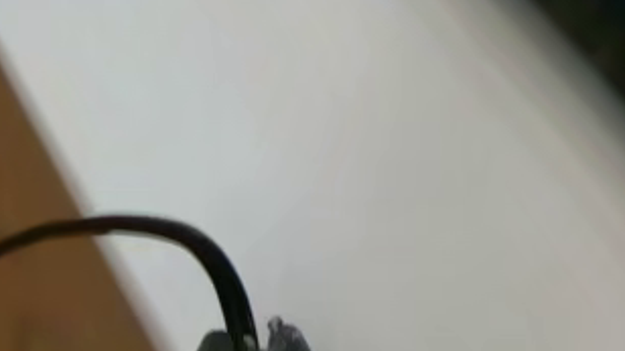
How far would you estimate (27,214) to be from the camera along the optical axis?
0.543m

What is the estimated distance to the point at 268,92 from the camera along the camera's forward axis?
0.452 m

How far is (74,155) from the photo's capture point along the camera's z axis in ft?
1.943

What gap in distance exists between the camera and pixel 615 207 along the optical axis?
353mm

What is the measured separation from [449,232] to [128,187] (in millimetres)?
284

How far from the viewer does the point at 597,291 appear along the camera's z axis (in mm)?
360

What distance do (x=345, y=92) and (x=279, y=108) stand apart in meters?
0.054

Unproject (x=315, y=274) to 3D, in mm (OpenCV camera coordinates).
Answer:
(1, 68, 458)

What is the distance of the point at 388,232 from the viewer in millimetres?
421

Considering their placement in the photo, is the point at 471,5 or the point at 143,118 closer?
the point at 471,5

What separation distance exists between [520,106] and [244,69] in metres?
0.188

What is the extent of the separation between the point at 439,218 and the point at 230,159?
0.531ft

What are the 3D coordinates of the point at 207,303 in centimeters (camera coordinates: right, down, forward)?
(-8.5, 10.3, 52.6)

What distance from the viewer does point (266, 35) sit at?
445mm

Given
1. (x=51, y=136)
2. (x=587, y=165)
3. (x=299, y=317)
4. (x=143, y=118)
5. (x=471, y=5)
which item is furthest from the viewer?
(x=51, y=136)

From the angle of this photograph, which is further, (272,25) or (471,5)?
(272,25)

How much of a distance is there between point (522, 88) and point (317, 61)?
0.126 meters

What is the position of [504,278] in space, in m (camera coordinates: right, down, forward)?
(0.106, 0.058, 0.386)

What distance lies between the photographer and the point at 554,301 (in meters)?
0.373

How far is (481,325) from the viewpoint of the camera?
0.398 m

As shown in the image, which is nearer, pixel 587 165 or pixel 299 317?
pixel 587 165

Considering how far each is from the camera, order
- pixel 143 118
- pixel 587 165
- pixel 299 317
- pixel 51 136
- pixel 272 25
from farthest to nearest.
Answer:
1. pixel 51 136
2. pixel 143 118
3. pixel 299 317
4. pixel 272 25
5. pixel 587 165

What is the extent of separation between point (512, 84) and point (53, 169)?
1.362 ft
